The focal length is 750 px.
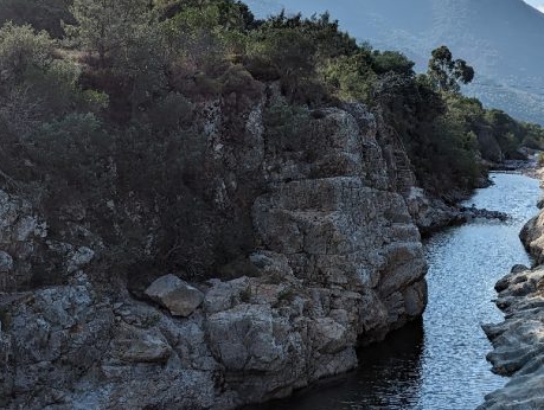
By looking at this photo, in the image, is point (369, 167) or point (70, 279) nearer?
point (70, 279)

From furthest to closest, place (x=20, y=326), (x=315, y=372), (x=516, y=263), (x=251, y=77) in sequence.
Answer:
(x=516, y=263), (x=251, y=77), (x=315, y=372), (x=20, y=326)

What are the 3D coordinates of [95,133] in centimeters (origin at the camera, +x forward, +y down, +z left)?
(4366, -392, 956)

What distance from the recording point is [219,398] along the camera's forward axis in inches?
1598

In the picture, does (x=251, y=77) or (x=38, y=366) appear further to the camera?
(x=251, y=77)

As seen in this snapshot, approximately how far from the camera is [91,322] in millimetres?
38247

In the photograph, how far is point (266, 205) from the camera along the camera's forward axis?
52.2 meters

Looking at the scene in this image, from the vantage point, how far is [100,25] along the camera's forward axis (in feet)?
161

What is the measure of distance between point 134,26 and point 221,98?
290 inches

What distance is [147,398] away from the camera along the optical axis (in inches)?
1495

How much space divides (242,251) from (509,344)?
19.0m

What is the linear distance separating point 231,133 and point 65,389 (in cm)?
2211

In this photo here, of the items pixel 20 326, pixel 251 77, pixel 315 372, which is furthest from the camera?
pixel 251 77

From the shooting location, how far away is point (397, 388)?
4426 cm

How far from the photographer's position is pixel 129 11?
165 feet

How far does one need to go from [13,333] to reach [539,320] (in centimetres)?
3527

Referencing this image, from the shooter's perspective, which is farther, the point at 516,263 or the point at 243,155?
the point at 516,263

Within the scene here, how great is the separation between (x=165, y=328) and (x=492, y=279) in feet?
131

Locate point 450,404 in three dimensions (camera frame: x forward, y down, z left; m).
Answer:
(41.53, 11.38, -10.18)

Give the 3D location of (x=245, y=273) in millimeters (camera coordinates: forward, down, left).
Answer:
(46631, 4200, 1461)

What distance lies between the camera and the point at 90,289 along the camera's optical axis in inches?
1544

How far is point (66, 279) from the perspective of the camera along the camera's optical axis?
38.9 meters

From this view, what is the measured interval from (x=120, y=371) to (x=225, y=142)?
756 inches
